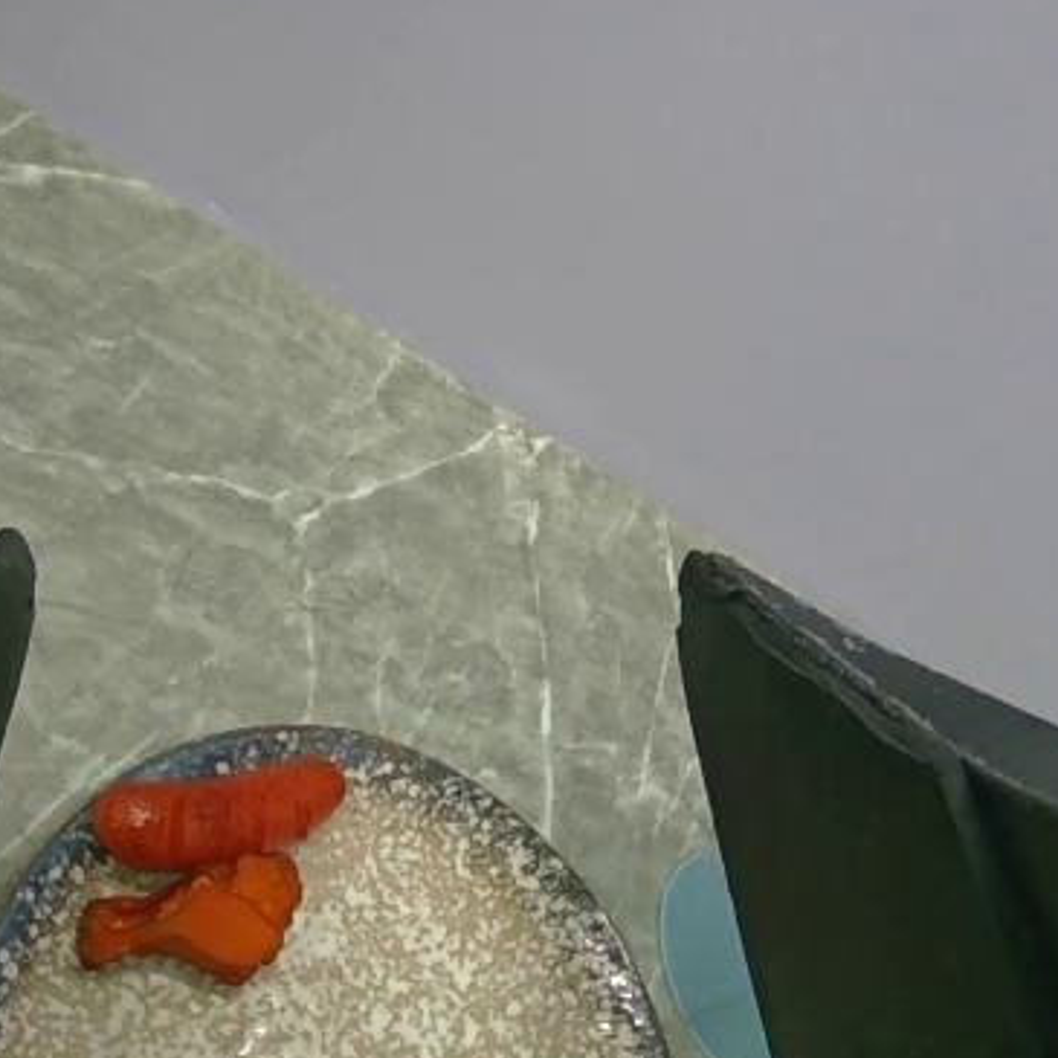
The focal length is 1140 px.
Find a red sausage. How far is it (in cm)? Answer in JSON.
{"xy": [247, 813], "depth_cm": 37.3}
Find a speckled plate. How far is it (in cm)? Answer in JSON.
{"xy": [453, 981], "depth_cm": 41.4}
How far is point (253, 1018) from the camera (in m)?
0.365
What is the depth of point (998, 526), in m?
0.660
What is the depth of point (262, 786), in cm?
38.5
